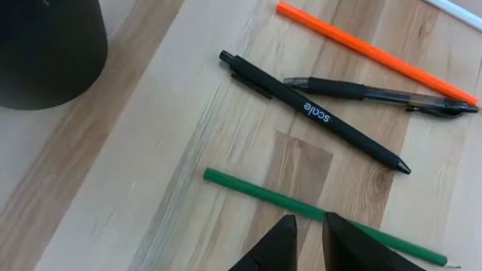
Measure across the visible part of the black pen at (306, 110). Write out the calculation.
Real span ≈ 14.5 cm
Endpoints: (220, 57), (408, 173)
Apparent span = √((408 − 220)² + (173 − 57)²) = 221 px
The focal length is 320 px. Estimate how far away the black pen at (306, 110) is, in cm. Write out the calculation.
Distance = focal length × real span / apparent span = 320 × 14.5 / 221 = 21.0 cm
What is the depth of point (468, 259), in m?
0.213
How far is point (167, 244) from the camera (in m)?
0.183
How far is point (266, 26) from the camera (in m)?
0.226
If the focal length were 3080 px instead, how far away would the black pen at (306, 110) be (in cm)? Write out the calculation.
Distance = focal length × real span / apparent span = 3080 × 14.5 / 221 = 202.1 cm
